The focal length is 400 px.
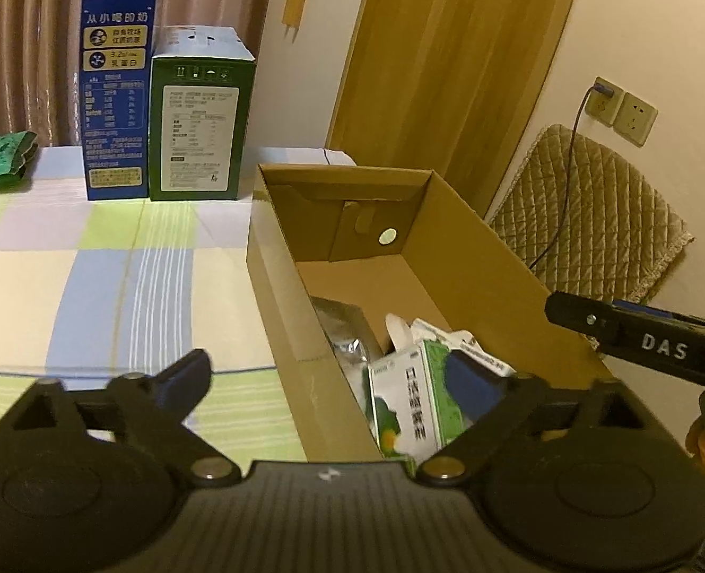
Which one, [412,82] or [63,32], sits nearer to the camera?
[412,82]

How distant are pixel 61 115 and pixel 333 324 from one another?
4.640ft

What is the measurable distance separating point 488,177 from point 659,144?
0.461 meters

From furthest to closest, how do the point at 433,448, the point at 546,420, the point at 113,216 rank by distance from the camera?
the point at 113,216 > the point at 433,448 > the point at 546,420

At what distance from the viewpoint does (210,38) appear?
461 mm

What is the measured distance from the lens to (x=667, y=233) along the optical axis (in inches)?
20.94

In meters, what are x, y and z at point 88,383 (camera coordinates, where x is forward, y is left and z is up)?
(0.285, 0.229, -0.090)

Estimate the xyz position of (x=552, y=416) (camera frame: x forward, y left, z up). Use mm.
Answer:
(83, -48, -32)

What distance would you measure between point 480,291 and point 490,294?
0.050 ft

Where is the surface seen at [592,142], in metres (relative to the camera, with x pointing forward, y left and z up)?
(0.670, -0.502, 0.284)

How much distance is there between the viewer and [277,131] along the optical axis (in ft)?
3.425

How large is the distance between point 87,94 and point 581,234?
2.836 feet

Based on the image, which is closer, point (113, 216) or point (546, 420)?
point (546, 420)

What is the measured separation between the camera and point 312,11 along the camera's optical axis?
2.435 ft

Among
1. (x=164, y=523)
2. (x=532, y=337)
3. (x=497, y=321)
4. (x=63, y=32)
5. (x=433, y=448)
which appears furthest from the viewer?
(x=63, y=32)

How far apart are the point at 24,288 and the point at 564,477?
47.3 cm

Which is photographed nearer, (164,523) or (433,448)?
(164,523)

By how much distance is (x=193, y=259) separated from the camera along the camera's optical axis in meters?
0.430

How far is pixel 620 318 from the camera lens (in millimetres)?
153

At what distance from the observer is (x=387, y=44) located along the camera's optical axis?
60.9 centimetres

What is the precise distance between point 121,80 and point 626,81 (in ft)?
2.939

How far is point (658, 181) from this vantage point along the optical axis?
58.2 centimetres

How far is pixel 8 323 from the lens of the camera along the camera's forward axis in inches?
11.28
